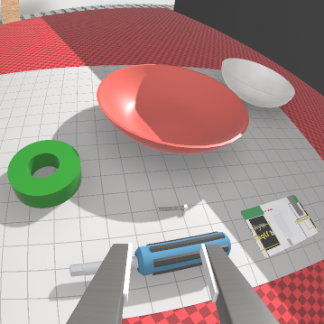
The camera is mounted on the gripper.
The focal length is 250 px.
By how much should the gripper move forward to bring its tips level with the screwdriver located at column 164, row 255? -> 48 mm
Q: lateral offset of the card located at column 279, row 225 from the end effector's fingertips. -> right 125 mm
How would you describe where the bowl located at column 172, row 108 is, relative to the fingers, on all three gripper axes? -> right 24 mm, up 40 mm, forward 250 mm
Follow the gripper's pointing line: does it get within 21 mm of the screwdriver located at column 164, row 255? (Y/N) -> N
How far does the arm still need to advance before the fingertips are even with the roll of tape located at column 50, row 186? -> 95 mm
